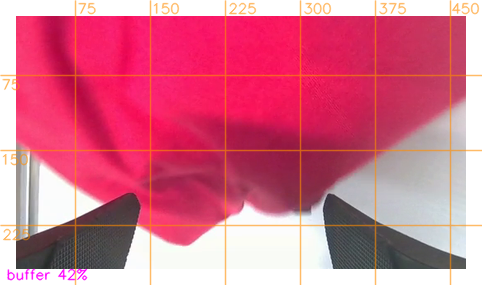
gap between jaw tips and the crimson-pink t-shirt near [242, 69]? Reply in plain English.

Close to 6.0 centimeters.

